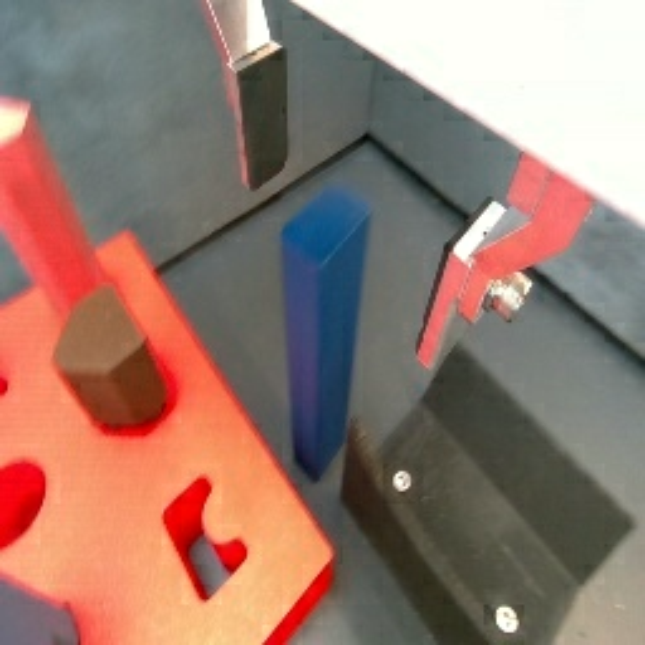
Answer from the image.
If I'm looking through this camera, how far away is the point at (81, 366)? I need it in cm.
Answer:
about 17.8 cm
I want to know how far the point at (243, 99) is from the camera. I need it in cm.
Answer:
about 12.0 cm
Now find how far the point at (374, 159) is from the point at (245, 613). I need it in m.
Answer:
about 0.352 m
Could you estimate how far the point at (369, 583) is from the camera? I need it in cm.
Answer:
about 22.9 cm
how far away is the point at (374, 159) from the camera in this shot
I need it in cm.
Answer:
about 42.4 cm
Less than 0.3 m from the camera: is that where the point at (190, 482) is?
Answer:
yes
